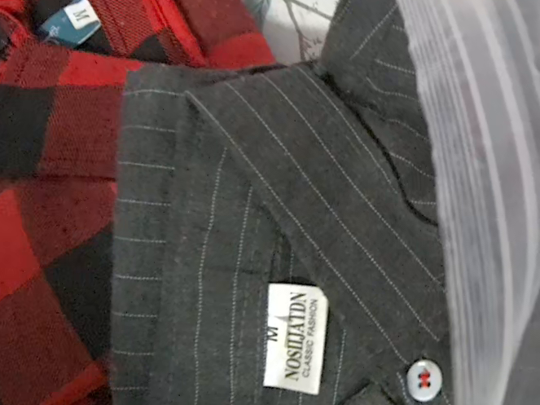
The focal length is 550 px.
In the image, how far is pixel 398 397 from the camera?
0.172m

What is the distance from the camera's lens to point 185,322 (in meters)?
0.191

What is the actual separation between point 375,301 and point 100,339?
10.7 centimetres

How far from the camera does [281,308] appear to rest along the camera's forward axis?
0.187 meters

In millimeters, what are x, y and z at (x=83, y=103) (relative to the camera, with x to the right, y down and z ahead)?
(-67, -36, 255)

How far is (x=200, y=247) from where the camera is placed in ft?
0.629

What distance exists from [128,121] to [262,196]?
4.6 centimetres

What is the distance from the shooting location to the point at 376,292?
0.570 feet

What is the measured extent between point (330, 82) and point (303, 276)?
65mm

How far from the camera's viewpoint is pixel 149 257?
7.62 inches

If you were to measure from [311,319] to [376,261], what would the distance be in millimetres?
28

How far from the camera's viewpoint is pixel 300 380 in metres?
0.184

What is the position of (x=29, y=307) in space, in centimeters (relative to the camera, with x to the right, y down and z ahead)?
(-8.3, 3.7, 24.3)

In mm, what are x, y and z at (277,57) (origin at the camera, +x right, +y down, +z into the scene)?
(6, -59, 254)

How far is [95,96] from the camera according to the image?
0.831 feet

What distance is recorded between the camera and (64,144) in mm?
254
